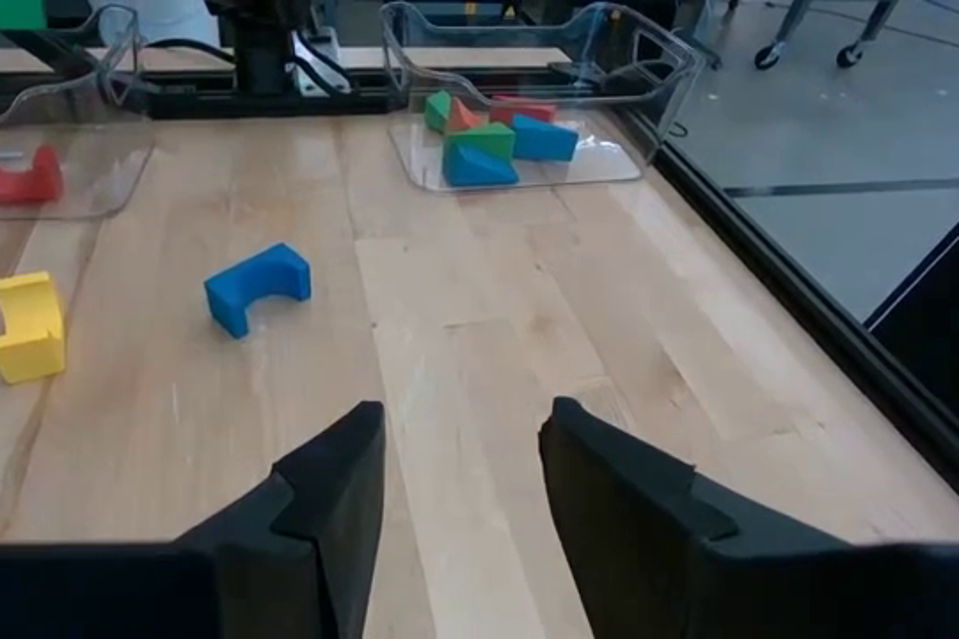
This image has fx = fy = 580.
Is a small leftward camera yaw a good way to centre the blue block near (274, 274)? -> Yes.
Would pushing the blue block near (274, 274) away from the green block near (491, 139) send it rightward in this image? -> No.
